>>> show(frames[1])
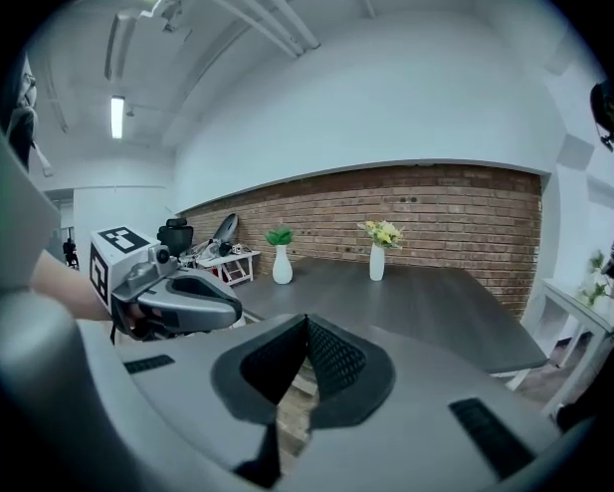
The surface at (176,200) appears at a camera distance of 2.72 m.
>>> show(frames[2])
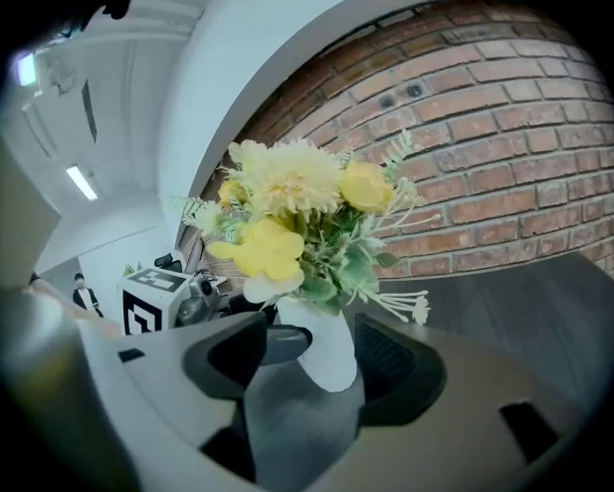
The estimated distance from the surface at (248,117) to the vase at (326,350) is 0.70 m.
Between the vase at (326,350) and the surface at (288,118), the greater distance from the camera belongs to the surface at (288,118).
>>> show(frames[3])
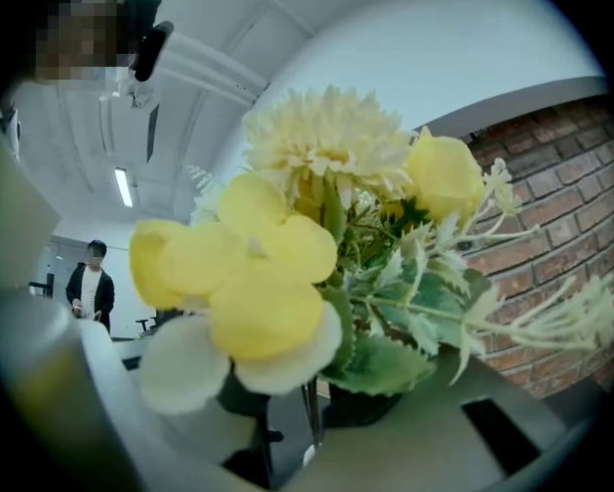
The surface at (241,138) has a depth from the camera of 1.03 m.
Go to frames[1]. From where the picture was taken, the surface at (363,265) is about 1.01 m away.
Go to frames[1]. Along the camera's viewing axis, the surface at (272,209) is 1.45 m out.
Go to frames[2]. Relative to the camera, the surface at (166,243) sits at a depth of 2.93 m.
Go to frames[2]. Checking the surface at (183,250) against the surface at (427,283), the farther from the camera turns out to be the surface at (183,250).
